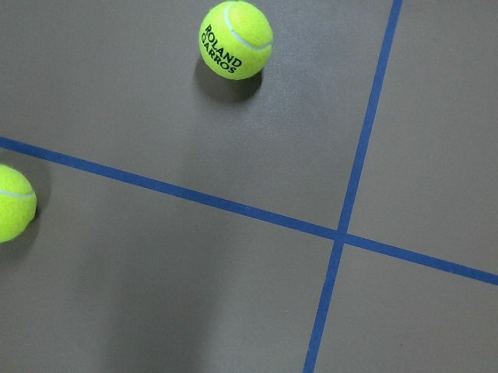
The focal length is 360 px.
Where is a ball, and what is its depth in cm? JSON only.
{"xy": [236, 34], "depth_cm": 30.6}
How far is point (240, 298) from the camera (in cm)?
34.2
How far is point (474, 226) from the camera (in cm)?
36.5
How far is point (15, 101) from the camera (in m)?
0.350
